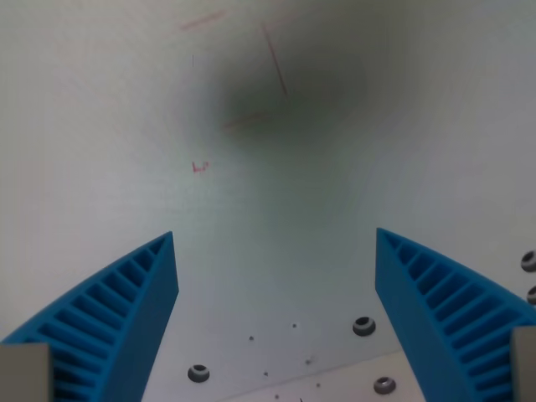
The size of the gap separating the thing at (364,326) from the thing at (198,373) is 4.7 inches.
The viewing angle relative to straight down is 20 degrees.
